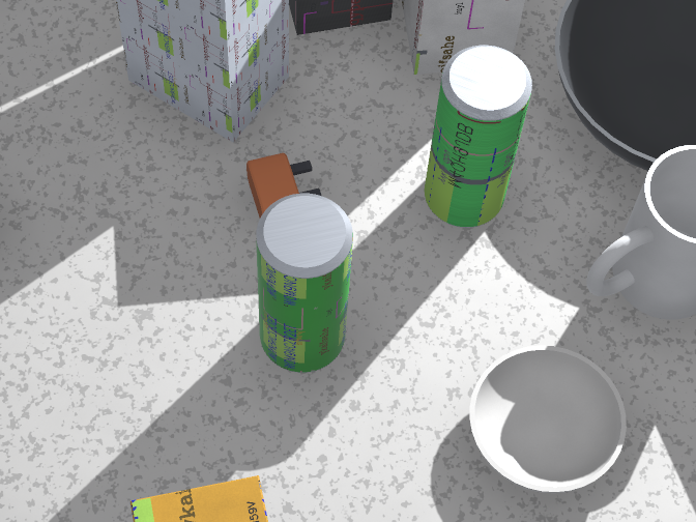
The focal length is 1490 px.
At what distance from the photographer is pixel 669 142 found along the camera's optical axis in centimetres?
100.6

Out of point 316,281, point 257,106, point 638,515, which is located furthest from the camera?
point 257,106

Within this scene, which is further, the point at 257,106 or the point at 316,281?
the point at 257,106

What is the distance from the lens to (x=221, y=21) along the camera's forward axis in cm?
88.4

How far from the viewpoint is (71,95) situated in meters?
1.011

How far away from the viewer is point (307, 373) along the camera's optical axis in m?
0.920

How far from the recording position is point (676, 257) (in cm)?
87.9

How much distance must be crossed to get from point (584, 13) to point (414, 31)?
4.55 inches

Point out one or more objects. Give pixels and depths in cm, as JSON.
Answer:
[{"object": "can", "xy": [303, 281], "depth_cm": 80.8}, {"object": "charger", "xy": [274, 179], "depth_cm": 95.5}, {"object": "mug", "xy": [668, 257], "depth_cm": 88.3}, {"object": "bowl", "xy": [693, 75], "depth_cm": 103.3}]

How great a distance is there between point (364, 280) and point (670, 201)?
201mm

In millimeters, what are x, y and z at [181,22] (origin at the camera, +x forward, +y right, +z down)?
(913, -101, -146)

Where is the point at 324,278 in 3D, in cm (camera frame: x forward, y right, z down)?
(81.0, -1.3, 0.9)

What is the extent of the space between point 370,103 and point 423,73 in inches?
1.74

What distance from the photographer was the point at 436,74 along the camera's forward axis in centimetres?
103.0

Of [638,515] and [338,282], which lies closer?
[338,282]

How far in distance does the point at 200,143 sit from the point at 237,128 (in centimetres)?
2.7

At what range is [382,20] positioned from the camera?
1048 mm

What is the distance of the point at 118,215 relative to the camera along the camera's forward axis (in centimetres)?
96.8
